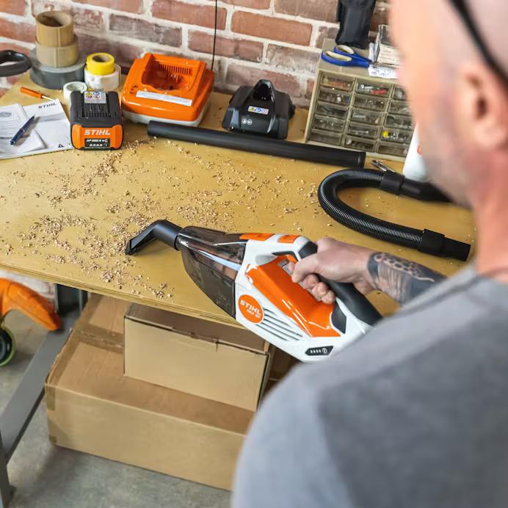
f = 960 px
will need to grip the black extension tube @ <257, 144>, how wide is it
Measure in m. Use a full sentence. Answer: The real width of the black extension tube @ <257, 144> is roughly 0.036 meters.
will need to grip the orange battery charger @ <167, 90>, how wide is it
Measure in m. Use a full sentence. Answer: The real width of the orange battery charger @ <167, 90> is roughly 0.206 meters.
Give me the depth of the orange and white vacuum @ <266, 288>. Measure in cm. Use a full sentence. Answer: The depth of the orange and white vacuum @ <266, 288> is 172.9 centimeters.
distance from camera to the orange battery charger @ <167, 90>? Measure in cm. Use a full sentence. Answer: In this image, the depth of the orange battery charger @ <167, 90> is roughly 219.4 centimeters.
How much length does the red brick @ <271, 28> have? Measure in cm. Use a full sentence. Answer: The physical length of the red brick @ <271, 28> comes to roughly 18.6 centimeters.
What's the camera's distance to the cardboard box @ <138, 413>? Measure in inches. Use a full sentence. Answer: The distance from the camera to the cardboard box @ <138, 413> is 84.8 inches.
